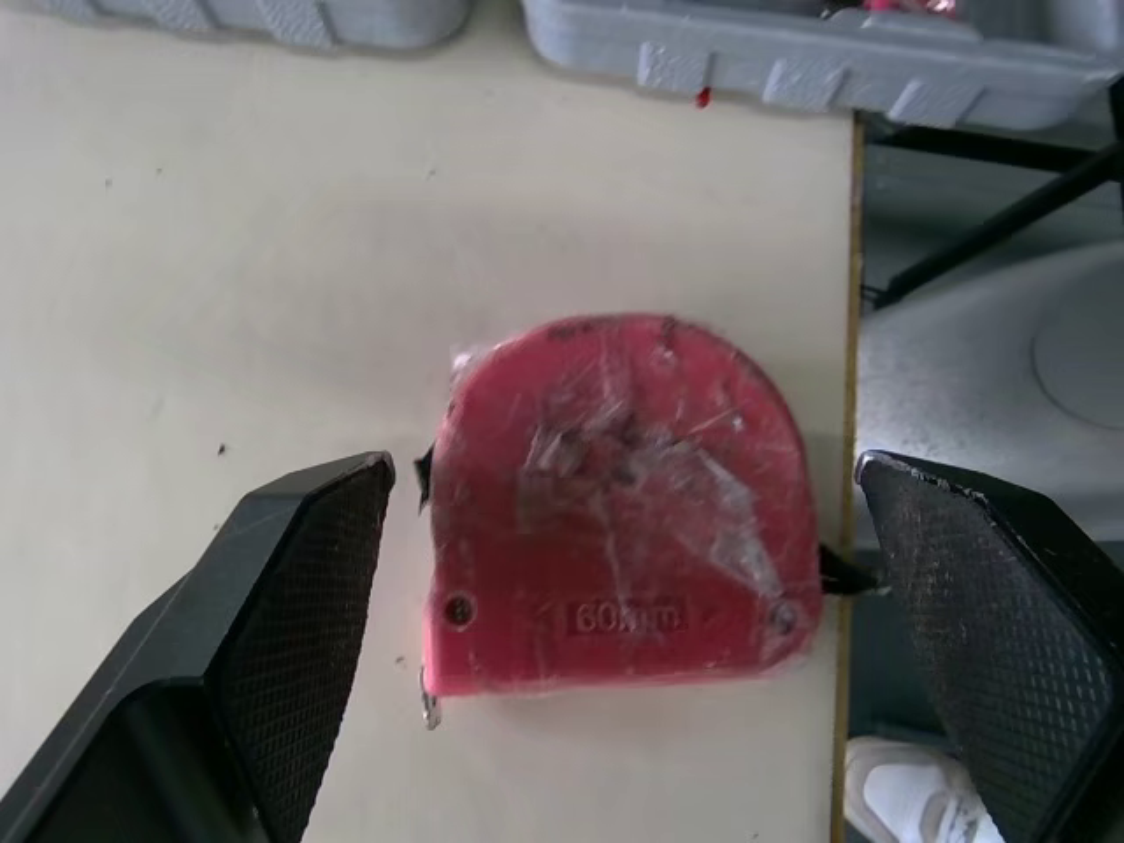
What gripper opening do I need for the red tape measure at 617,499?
5.4 cm.
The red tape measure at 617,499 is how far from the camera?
9.6 cm.
